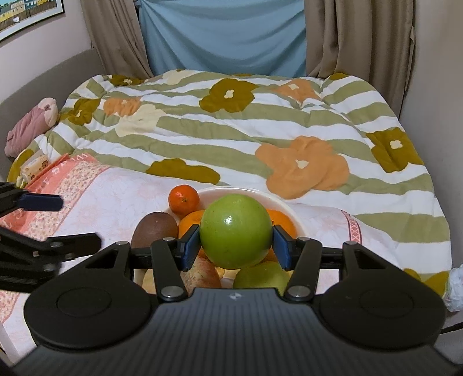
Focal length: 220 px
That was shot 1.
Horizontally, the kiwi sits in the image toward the left.
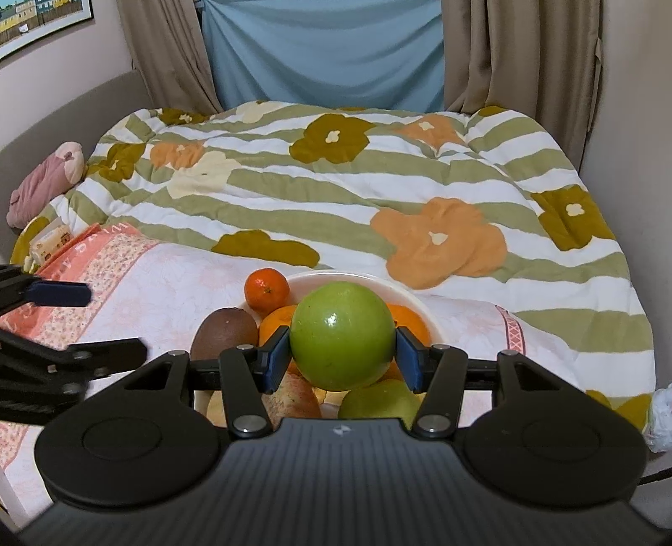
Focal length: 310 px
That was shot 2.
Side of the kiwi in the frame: left.
